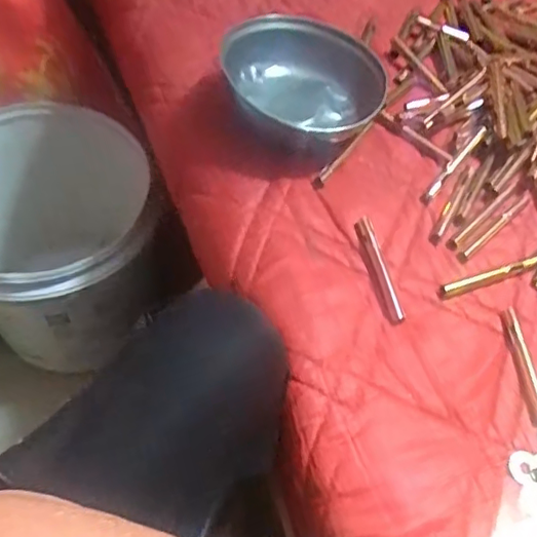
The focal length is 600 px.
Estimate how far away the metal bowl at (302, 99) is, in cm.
51.0
